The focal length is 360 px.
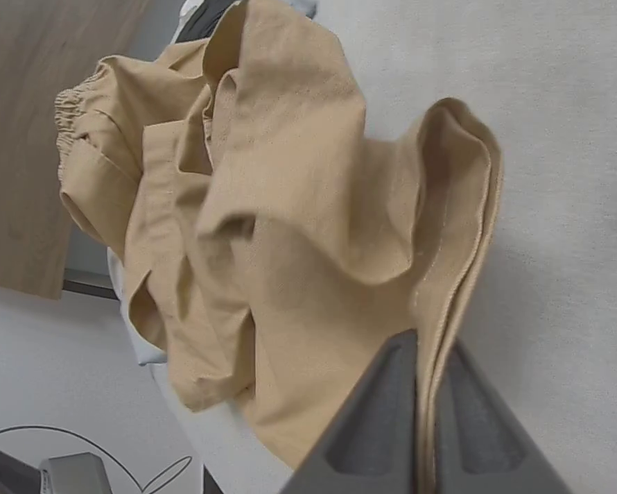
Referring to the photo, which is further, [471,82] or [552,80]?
[471,82]

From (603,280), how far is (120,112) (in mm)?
315

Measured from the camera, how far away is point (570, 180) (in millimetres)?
93

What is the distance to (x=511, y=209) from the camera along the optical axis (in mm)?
111

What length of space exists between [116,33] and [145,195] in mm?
699

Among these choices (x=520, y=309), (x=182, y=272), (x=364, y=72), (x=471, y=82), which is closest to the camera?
(x=520, y=309)

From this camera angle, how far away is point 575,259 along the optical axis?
0.299 feet

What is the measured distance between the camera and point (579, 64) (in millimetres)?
88

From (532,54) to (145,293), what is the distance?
0.874ft

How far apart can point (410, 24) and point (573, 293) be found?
0.503ft

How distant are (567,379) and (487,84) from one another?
0.112m

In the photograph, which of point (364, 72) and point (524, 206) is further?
point (364, 72)

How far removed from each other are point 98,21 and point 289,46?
0.843 m

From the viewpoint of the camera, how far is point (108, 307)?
0.885 m

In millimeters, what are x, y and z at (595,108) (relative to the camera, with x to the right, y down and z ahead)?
(91, -41, 85)

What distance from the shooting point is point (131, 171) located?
0.271 m

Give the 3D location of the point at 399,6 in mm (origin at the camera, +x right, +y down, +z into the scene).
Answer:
(45, -133, 167)

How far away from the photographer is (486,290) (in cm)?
11.8

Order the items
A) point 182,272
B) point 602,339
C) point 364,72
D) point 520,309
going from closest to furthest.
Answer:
point 602,339 → point 520,309 → point 364,72 → point 182,272

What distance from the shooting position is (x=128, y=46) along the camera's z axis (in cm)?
72.4

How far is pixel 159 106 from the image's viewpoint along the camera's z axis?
0.288 metres

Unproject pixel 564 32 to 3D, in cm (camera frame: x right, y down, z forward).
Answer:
(9.0, -7.5, 9.1)
